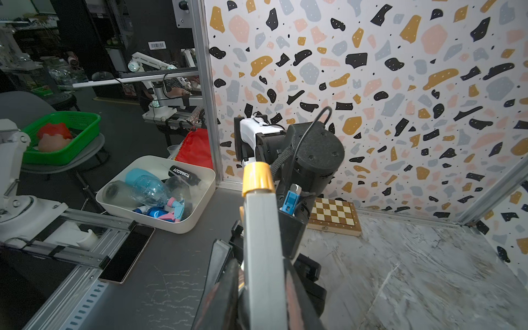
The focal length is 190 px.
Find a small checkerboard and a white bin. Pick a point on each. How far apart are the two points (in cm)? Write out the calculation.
Small checkerboard: at (334, 216), depth ≈ 67.1 cm
White bin: at (154, 164), depth ≈ 78.0 cm
Offset in the image plane ≈ 73.5 cm
Depth offset = 78.0 − 67.1 = 10.9 cm
Straight-line distance = √(offset in the image plane² + depth offset²) = √(73.5² + 10.9²) = 74.3 cm
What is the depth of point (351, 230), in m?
0.632
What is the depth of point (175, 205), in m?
0.614
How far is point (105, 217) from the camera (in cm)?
63.3
